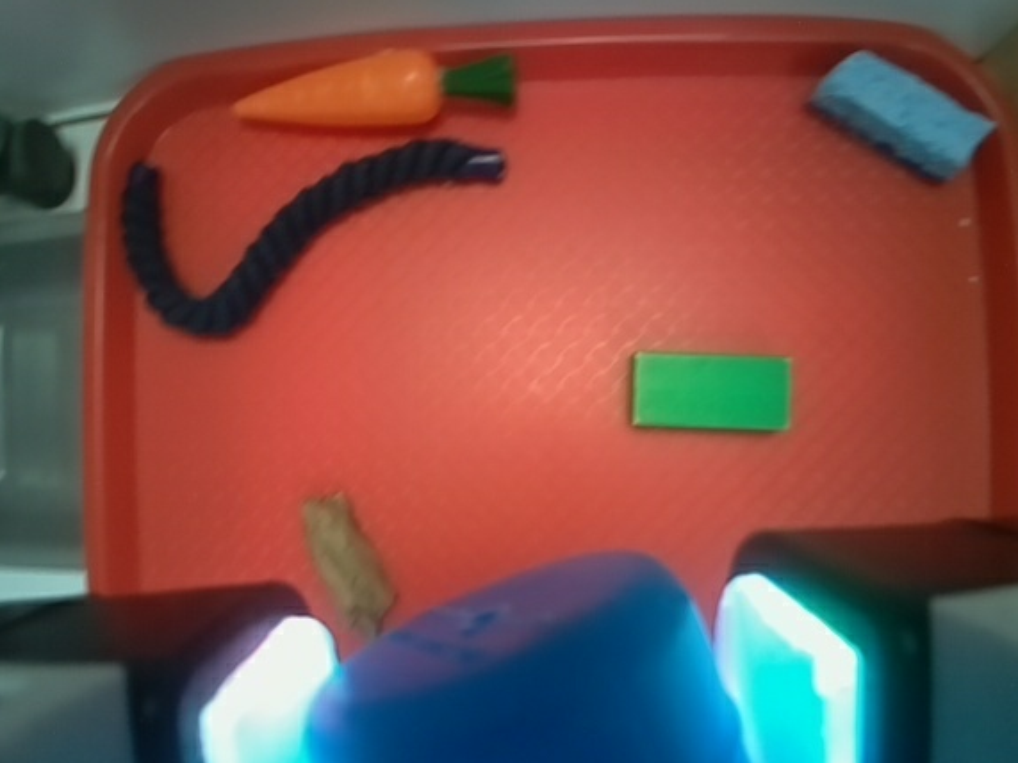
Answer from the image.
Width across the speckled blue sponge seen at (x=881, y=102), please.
3 centimeters or so.

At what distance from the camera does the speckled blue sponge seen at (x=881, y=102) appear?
22 centimeters or so.

